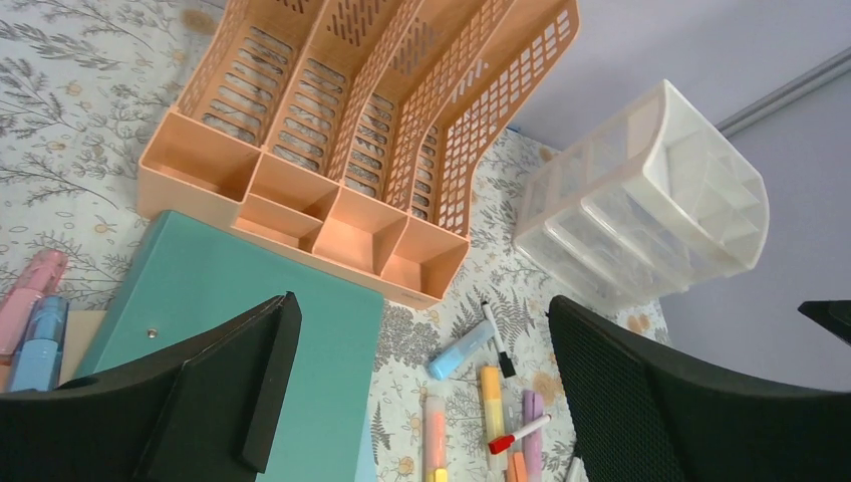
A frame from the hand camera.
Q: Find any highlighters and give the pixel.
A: (x=491, y=392)
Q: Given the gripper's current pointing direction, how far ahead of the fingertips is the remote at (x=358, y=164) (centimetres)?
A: no remote in this image
